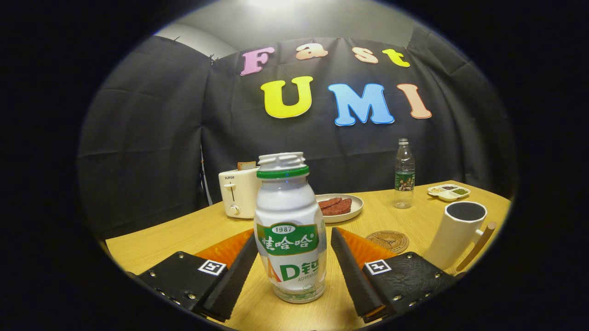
Query: The round brown coaster at (388, 240) and the point at (241, 194): distance (centimeters)? No need to be exact.
Result: roughly 35 cm
Query: The plate at (343, 215) closer than 70 cm to the lens? Write 1 for yes and 0 for no.
Result: 1
Query: At what distance from the camera does the round brown coaster at (388, 240) appear (centimeters)? No need to be exact.
Result: roughly 19 cm
Query: Between the white toaster at (239, 192) and the plate at (343, 215), what's the distance (centimeters)? No need to be exact.
Result: roughly 26 cm
Query: Identify whichever of the point at (285, 177) and the wooden table at (183, 230) lies farther from the camera.
Result: the wooden table at (183, 230)
Query: Looking at this photo, what's the depth of the white toaster at (239, 192) (centimeters)? No need to be exact.
Result: roughly 37 cm
Query: Tell me the distance between the camera and the point at (359, 251). In centimeters, please. No need to be exact.
Result: roughly 9 cm
Query: Guess how far the white juice bottle at (288, 230) is from the lens. In centimeters, please. No need to be exact.
Result: roughly 10 cm
